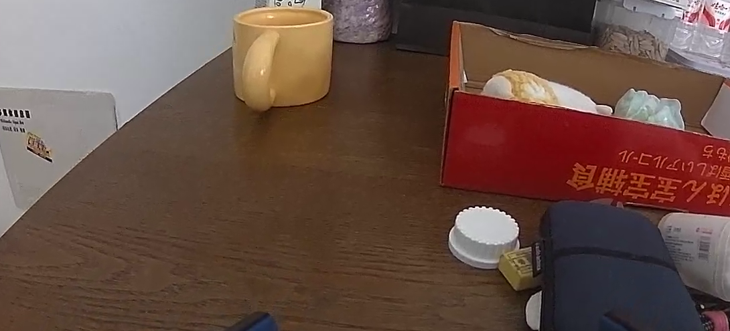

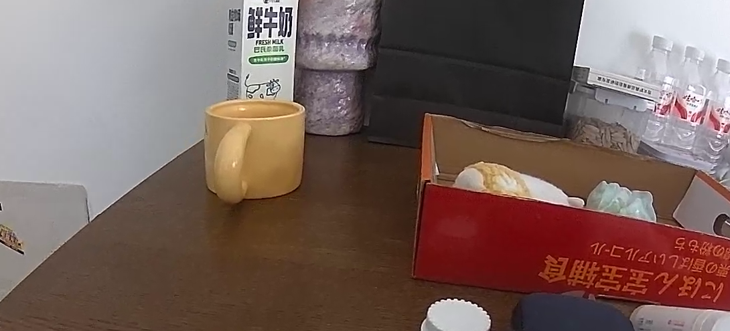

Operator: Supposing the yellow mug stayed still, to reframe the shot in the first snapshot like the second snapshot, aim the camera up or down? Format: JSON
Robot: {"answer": "up"}
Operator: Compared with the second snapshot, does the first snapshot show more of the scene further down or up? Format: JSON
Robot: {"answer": "down"}
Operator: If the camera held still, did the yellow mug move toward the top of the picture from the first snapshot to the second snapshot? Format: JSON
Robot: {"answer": "no"}
